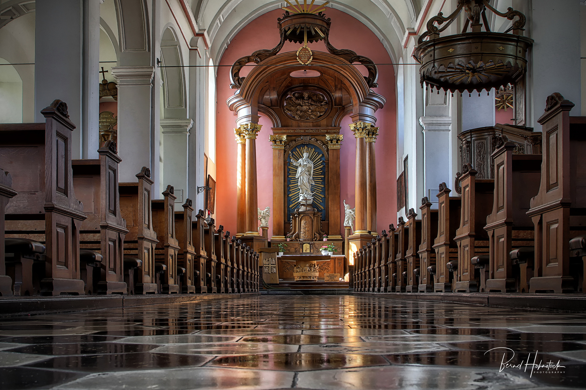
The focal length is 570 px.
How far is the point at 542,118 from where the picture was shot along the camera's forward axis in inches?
161

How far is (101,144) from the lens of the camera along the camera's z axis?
16128 millimetres

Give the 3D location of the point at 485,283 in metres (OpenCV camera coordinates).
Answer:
(1.68, 0.77, 5.00)

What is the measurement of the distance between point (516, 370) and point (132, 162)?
10.2 metres

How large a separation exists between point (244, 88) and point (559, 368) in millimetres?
15551

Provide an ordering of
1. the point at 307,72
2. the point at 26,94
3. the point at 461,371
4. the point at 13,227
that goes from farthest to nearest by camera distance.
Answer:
the point at 307,72
the point at 26,94
the point at 13,227
the point at 461,371

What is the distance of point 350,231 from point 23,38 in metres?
9.73

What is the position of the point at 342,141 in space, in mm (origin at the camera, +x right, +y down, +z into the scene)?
(1515, -1651, 17657)

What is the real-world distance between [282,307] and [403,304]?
961mm

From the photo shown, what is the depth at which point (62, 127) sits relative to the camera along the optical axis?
13.7 feet

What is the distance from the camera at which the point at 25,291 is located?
141 inches

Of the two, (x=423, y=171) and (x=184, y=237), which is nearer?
(x=184, y=237)

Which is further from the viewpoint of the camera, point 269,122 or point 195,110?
point 269,122

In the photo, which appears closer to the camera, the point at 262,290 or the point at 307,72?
the point at 262,290

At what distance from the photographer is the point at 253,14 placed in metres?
17.6

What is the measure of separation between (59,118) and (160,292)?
279 cm

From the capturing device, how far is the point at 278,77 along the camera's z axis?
1656cm

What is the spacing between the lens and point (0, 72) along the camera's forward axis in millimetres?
13271

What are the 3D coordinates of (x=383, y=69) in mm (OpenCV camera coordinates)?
(2846, -3968, 18062)

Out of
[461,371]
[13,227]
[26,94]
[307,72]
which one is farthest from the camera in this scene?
[307,72]

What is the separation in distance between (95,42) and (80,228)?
13.5ft

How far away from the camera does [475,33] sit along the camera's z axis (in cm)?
716

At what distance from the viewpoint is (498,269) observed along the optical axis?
15.2ft
